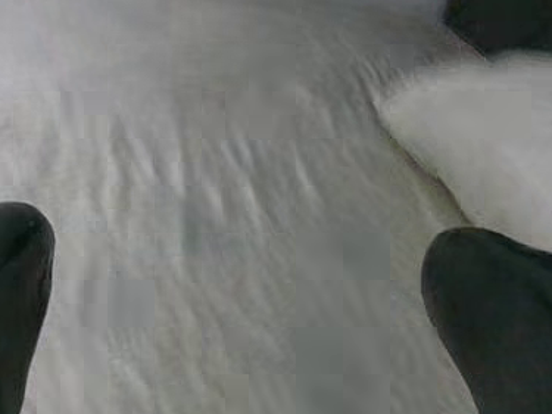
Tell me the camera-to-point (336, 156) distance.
Depth: 29 inches.
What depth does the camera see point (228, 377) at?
About 15 inches from the camera.
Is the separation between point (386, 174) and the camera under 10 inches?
No.
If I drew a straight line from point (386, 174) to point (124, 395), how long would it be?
Approximately 18 inches.
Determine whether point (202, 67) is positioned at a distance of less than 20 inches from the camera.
No.
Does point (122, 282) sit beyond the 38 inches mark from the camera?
No.
